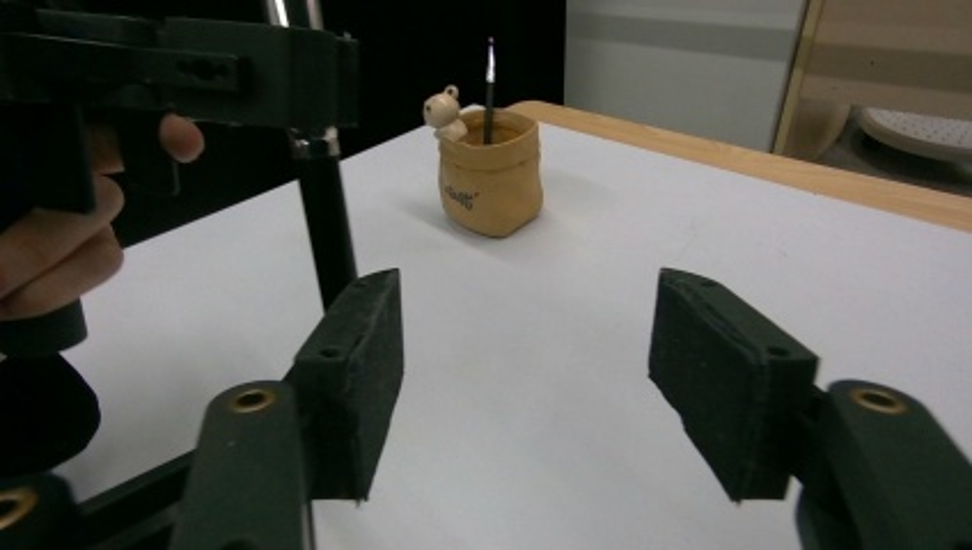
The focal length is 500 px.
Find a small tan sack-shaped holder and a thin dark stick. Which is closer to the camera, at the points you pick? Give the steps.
Small tan sack-shaped holder: at (489, 173), depth ≈ 35.5 cm
Thin dark stick: at (489, 88), depth ≈ 39.3 cm
Comparison: 35.5 < 39.3
Closer to the camera: small tan sack-shaped holder
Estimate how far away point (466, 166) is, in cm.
35.7
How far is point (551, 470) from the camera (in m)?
0.229
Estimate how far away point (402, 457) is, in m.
0.243
